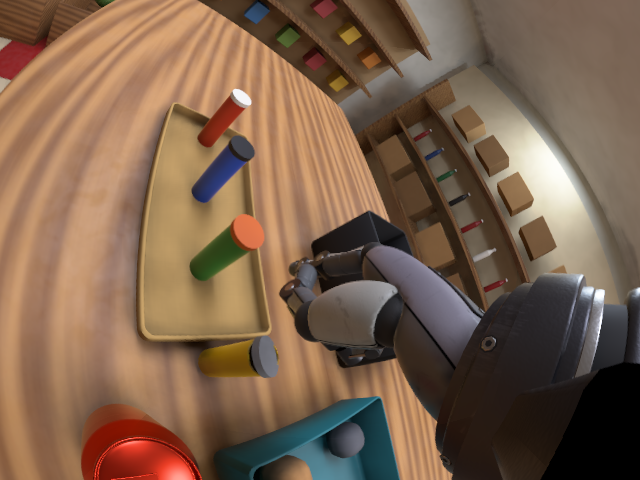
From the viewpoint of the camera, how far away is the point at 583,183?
1882 millimetres

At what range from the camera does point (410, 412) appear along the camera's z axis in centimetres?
41.2

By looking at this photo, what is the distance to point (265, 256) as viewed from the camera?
0.31m

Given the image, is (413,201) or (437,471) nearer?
(437,471)

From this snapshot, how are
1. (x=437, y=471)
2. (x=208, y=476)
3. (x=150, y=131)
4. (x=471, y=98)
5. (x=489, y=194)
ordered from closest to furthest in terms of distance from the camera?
(x=208, y=476)
(x=150, y=131)
(x=437, y=471)
(x=489, y=194)
(x=471, y=98)

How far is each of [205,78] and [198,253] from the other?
0.35 meters

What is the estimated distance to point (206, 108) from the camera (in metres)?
0.33

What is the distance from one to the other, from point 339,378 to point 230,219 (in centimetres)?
25.3

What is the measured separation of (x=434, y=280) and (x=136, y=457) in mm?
146

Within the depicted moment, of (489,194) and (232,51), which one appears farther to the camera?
(489,194)

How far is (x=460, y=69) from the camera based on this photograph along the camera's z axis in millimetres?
3061

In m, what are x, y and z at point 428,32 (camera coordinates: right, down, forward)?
(1.520, -2.907, 2.454)

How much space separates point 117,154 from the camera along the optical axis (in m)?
0.19

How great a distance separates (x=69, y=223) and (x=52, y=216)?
0.72 inches

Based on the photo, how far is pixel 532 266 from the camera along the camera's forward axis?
2.08m

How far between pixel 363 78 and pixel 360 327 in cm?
324.4

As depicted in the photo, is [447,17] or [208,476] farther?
[447,17]

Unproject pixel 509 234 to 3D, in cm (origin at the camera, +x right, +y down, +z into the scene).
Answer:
(187.0, -5.4, 200.0)

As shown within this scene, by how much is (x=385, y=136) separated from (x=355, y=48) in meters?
1.53

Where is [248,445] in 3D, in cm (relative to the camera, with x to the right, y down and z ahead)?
(-6.1, 17.6, 16.0)

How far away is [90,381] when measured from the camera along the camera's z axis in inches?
4.14

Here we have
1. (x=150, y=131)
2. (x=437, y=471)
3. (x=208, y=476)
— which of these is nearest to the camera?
(x=208, y=476)

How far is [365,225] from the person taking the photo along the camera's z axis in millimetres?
335
